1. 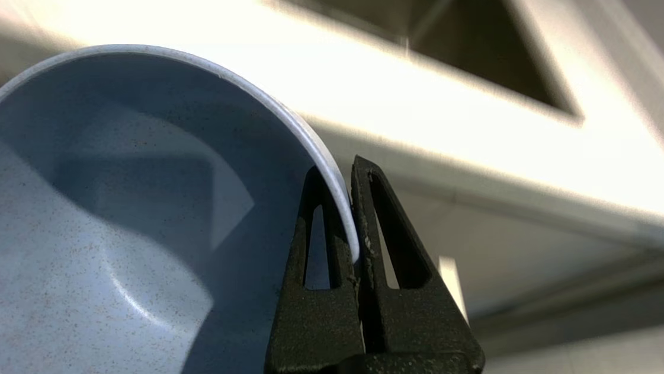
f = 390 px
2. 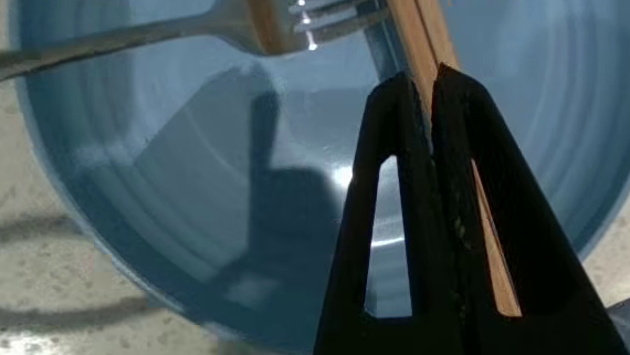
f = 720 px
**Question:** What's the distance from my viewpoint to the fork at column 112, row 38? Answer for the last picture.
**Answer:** The depth is 22.7 cm.

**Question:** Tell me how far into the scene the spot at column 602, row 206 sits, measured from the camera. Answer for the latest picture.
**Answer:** Close to 23.0 cm.

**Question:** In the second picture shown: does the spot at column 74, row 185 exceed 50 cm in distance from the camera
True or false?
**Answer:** false

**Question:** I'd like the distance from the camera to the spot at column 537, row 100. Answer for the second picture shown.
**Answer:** Looks like 25.0 cm.

